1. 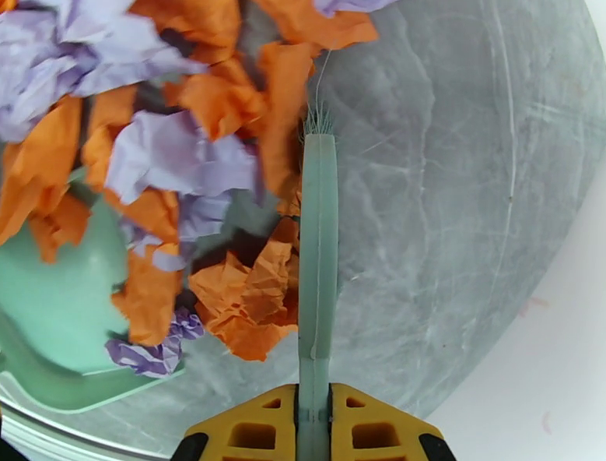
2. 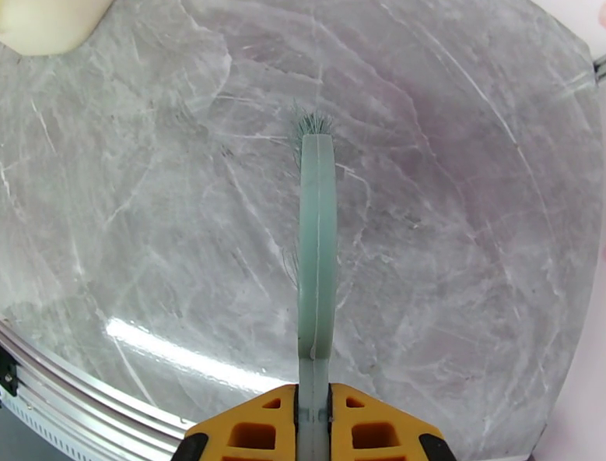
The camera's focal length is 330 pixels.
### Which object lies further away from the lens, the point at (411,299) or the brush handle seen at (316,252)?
The point at (411,299) is the farther one.

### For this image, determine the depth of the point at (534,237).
Around 30.7 cm.

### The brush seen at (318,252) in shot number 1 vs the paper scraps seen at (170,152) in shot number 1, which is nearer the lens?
the brush

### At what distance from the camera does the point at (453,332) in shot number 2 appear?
That's 29.9 cm.

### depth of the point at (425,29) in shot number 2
Approximately 31.1 cm.

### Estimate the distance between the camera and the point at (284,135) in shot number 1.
That's 15.3 cm.

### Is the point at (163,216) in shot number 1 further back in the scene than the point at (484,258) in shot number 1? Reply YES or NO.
NO

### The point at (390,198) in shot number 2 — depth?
Somewhere near 30.2 cm.

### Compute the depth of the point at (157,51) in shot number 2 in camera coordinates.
Around 29.9 cm.

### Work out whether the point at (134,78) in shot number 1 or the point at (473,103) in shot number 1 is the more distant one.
The point at (473,103) in shot number 1 is more distant.

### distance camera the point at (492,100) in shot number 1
I'd estimate 20.1 cm.

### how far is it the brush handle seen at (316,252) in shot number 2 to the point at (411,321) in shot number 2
Looks like 25.8 cm.

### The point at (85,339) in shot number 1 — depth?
The camera is 17.0 cm from the point at (85,339) in shot number 1.

